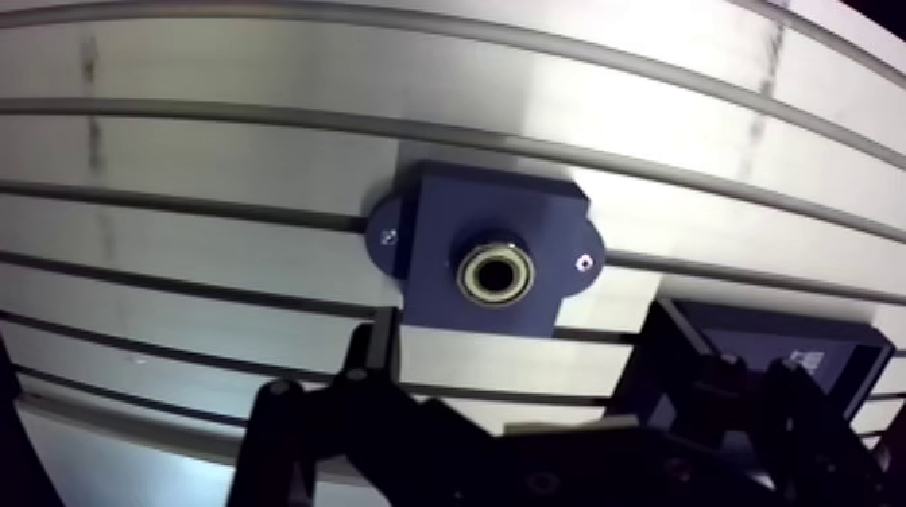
1. How broad is the bearing at (467, 274)?
3.2 centimetres
2. Can you tell how far the housing at (445, 229) is from the camera?
[A] 22.6 centimetres
[B] 11.5 centimetres
[A]
3. Calculate the distance from the bearing at (467, 274) to the housing at (445, 229).
2.1 centimetres
4. Please work out how wide the housing at (445, 229) is.
[A] 7.7 centimetres
[B] 13.0 centimetres
[A]
